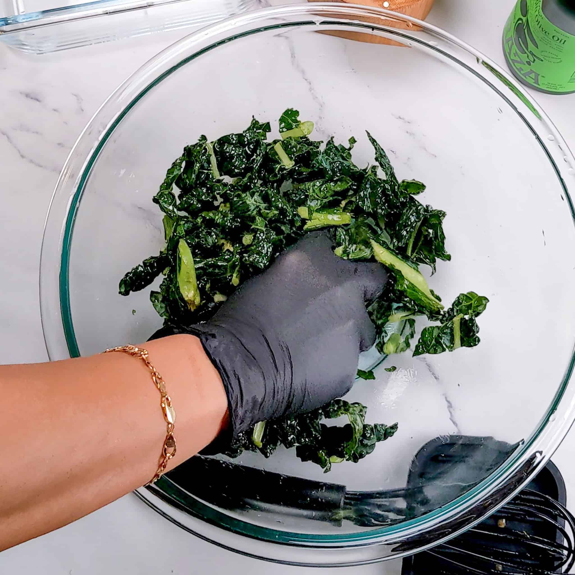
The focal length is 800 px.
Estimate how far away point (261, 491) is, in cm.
46.6
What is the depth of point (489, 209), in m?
0.488
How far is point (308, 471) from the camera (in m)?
0.477
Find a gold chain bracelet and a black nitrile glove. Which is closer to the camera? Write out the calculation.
Gold chain bracelet: at (164, 405), depth ≈ 37.0 cm
Black nitrile glove: at (291, 332), depth ≈ 43.5 cm
Compare the depths: 37.0 < 43.5
Answer: gold chain bracelet
